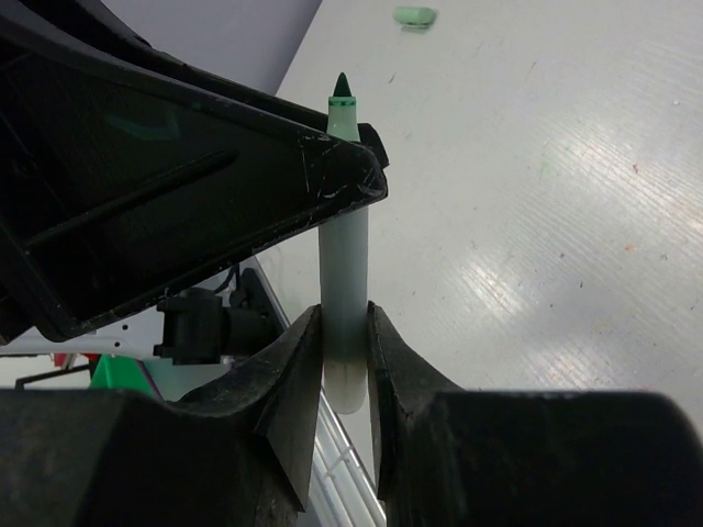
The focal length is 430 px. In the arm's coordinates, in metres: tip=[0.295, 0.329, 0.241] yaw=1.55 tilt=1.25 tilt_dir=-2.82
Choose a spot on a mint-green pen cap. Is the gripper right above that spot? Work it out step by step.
Mint-green pen cap: at (415, 19)
Going straight down, the gripper lands at: (344, 314)
Error right in the image ≈ -0.118 m (as if seen from straight overhead; perspective puts the point's pixel right of the landing spot)
Error up in the image ≈ 0.327 m
Image right, in the arm's axes = (cos(yaw), sin(yaw)) = (cos(1.55), sin(1.55)) = (0.021, 1.000)
Image up, in the arm's axes = (-sin(yaw), cos(yaw)) = (-1.000, 0.021)
Move = error right * image right + error up * image up = -0.118 * (0.021, 1.000) + 0.327 * (-1.000, 0.021) = (-0.329, -0.111) m
Goal = tip + move = (0.295, 0.329) + (-0.329, -0.111) = (-0.034, 0.218) m
Distance to move = sqrt((-0.329)^2 + (-0.111)^2) = 0.347 m
Lined up (within 0.02 m)? 0.347 >= 0.02, so no
